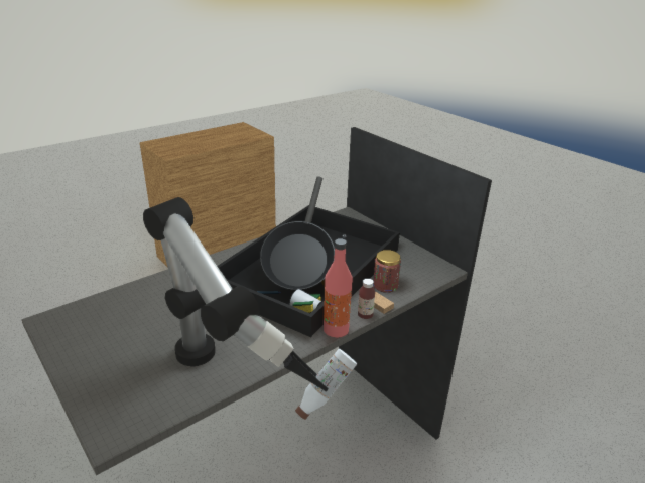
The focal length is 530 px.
Please report how much more distance separates the camera from the box seen at (382,303) than from the bottle seen at (327,379). [metres] Leave out the unit. 0.54
Find the distance between the box seen at (382,303) and the bottle seen at (327,379). [metres] Leave out the unit. 0.58
Is the point at (183,214) more remote from the camera than the jar seen at (387,271)? Yes or no? no
Check which of the point at (269,455) and the point at (416,299) is farther from the camera. point at (269,455)
Camera-to-point at (255,258) range, in metres? Leave out the unit. 1.87
How far from the camera would you say the point at (453,479) is, in metres? Leave out the unit. 2.12
